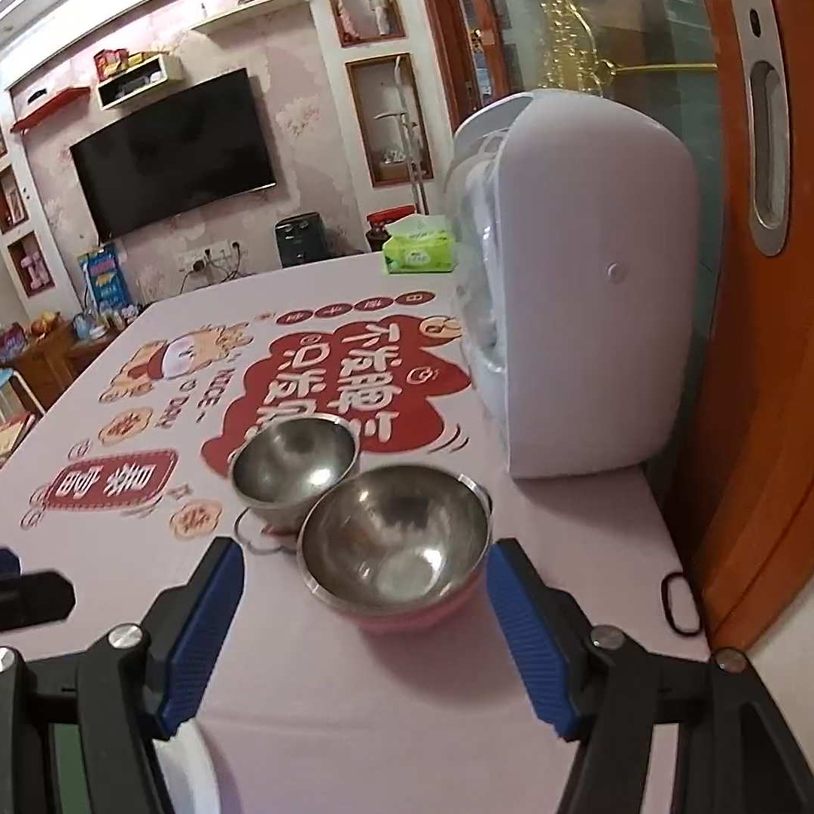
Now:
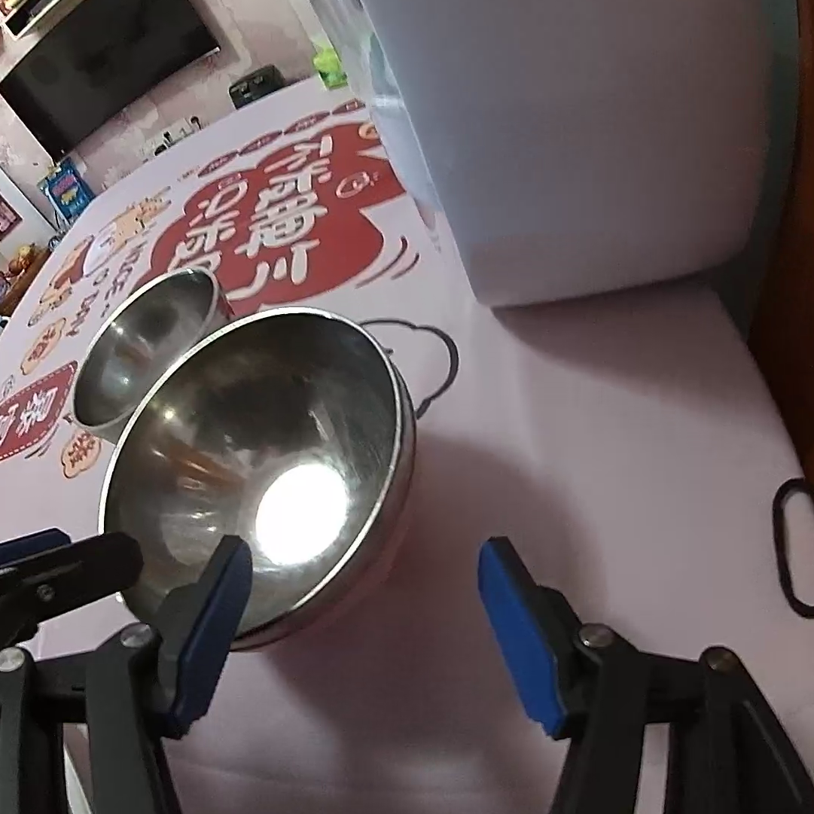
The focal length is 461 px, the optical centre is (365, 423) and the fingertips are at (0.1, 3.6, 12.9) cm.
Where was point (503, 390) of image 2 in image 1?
[518, 524]
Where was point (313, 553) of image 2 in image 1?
[419, 593]
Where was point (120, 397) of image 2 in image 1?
[264, 488]
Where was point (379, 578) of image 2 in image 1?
[454, 608]
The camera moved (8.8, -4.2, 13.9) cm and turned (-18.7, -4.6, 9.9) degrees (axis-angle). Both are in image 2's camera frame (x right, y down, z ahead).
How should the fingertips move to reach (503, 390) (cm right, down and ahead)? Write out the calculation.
In image 1: (518, 524)
Lens distortion: too large to triangulate
Estimated depth ≈ 18.8 cm
Right of the camera ≈ 5.8 cm
Down from the camera ≈ -1.4 cm
From the fingertips = (right, down, depth) - fingertips = (5.8, -1.4, 18.8) - (0.1, 3.6, 12.9) = (5.7, -5.0, 5.9) cm
Between the fingers? no
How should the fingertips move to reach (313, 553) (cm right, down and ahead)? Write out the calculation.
In image 1: (419, 593)
Lens distortion: small
With the camera's turn undone = (419, 593) rotated by (18.7, 4.6, -9.9) degrees = (467, 423)
Shift in x = 467 - 313 = 154 px
Pixels from centre = 467 - 365 = 102 px
Depth = (focal length × move right - pixels from centre × move ahead) / shift = (461 × 8.8 - 102 × 13.9) / 154 = (4056.8 - 1417.8) / 154 = 2639 / 154 = 17.1 cm
Right of the camera ≈ -2.0 cm
Down from the camera ≈ 5.0 cm
From the fingertips = (right, down, depth) - fingertips = (-2.0, 5.0, 17.1) - (0.1, 3.6, 12.9) = (-2.1, 1.4, 4.2) cm
Between the fingers? no
